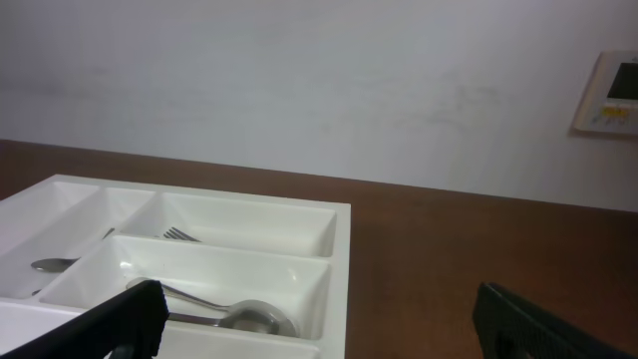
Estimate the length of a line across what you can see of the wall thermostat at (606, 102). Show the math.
True size: about 12.8 cm
Edge pixels: (606, 52), (606, 132)
Apparent size = 132 - 52 = 80 px
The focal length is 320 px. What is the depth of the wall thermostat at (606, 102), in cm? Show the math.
Depth = focal length * true size / apparent size = 320 * 12.8 / 80 = 51.2 cm
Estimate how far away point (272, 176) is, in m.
0.631
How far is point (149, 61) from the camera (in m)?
0.610
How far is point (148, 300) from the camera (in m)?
0.086
